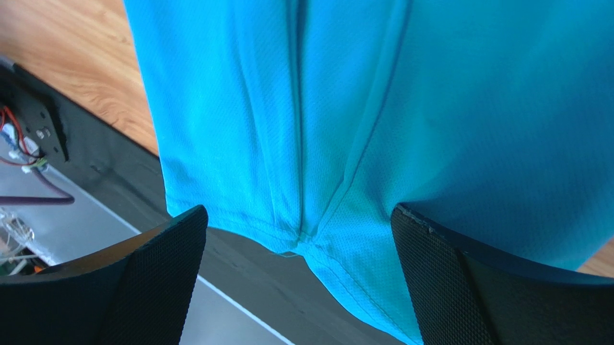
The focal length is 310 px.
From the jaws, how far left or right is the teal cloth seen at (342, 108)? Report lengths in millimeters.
Something like 17 millimeters to the right.
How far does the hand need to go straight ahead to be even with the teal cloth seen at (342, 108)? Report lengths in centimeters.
Estimated 2.3 centimeters.
